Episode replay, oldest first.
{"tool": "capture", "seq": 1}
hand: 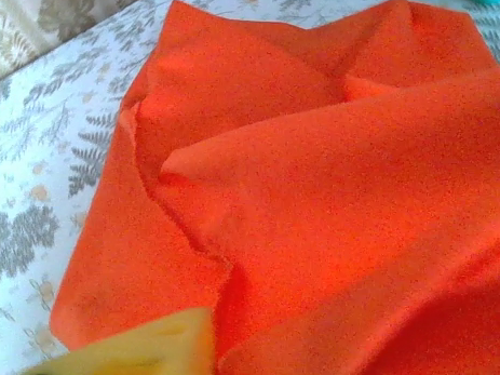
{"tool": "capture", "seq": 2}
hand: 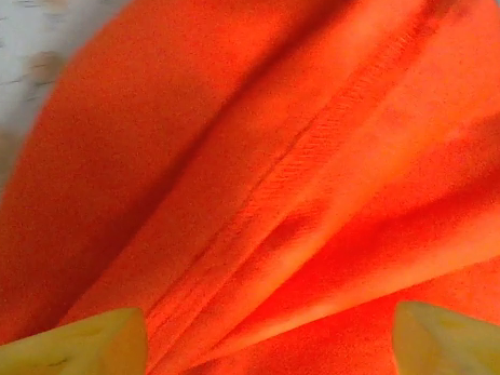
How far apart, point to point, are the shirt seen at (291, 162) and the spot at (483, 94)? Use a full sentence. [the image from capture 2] Measured point to point, the shirt seen at (291, 162) and the spot at (483, 94) are 4 in apart.
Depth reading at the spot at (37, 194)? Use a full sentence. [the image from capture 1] From where the picture was taken, the spot at (37, 194) is about 15 in away.
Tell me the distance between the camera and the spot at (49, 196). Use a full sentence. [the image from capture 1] The camera is separated from the spot at (49, 196) by 15 in.
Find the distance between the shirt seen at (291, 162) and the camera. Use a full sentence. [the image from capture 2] The z-distance from the camera to the shirt seen at (291, 162) is 7 in.
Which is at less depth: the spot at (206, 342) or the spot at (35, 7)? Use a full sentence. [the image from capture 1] Comparing how far the spot at (206, 342) and the spot at (35, 7) are from the camera, the nearer is the spot at (206, 342).
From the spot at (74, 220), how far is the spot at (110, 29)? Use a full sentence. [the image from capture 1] The spot at (74, 220) and the spot at (110, 29) are 10 in apart.
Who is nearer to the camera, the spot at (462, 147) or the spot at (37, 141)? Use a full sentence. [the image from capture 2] Depth-wise, of the spot at (462, 147) and the spot at (37, 141), the nearer is the spot at (37, 141).
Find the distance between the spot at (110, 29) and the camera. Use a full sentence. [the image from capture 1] The distance between the lens and the spot at (110, 29) is 19 in.
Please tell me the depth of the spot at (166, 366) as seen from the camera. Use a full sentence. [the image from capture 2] The range from the camera to the spot at (166, 366) is 7 in.
